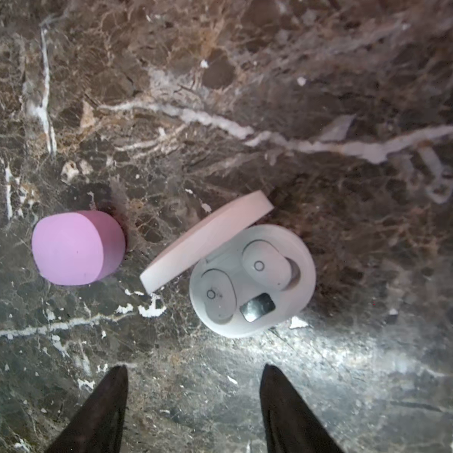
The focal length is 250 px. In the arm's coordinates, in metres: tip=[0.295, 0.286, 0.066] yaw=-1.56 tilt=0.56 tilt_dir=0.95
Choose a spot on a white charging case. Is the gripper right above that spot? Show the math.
White charging case: at (253, 272)
Where the gripper would land: (220, 336)
Gap right in the image ≈ 0.017 m
Gap up in the image ≈ 0.034 m
Image right, in the arm's axes = (cos(yaw), sin(yaw)) = (cos(-1.56), sin(-1.56)) = (0.011, -1.000)
Image up, in the arm's axes = (-sin(yaw), cos(yaw)) = (1.000, 0.011)
Move = gap right × image right + gap up × image up = 0.017 × (0.011, -1.000) + 0.034 × (1.000, 0.011) = (0.034, -0.017) m
Goal = tip + move = (0.295, 0.286) + (0.034, -0.017) = (0.329, 0.269) m
Length of the move = √(0.034² + (-0.017)²) = 0.038 m
Lined up (within 0.02 m)? 0.038 ≥ 0.02, so no
